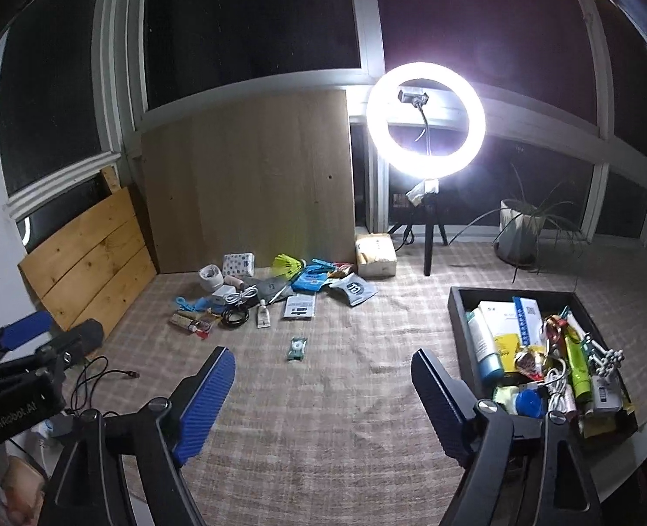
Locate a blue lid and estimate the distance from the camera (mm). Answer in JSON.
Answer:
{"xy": [530, 402], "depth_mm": 228}

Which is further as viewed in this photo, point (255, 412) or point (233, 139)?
point (233, 139)

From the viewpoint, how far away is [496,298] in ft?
1.424

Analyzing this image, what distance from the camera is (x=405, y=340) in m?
0.422

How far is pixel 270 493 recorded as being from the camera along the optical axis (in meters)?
0.222

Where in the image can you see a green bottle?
(578, 364)

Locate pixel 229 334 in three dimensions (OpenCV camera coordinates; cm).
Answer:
(-17.4, 13.1, 45.9)

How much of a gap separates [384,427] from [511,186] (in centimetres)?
76.2

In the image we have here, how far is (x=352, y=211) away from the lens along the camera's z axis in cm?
59.5

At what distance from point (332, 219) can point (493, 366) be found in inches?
17.55

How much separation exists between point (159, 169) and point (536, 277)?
100.4 centimetres

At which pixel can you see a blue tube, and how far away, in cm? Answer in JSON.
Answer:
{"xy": [485, 346], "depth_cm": 32.5}

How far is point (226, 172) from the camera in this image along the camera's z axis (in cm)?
56.8

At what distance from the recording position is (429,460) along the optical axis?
0.242m

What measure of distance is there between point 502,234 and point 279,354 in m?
0.621

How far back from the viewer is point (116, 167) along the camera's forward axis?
21.50 inches

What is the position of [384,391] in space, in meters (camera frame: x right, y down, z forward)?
(0.088, 0.182, 0.344)

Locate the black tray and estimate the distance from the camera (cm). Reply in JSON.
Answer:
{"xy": [460, 325], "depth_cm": 39.2}

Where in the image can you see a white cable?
(555, 381)

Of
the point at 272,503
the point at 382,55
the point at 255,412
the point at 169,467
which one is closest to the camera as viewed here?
the point at 169,467

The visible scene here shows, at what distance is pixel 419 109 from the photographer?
0.510 meters

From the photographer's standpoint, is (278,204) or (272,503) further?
(278,204)

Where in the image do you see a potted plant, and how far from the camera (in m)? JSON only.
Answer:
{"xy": [522, 233], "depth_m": 0.528}
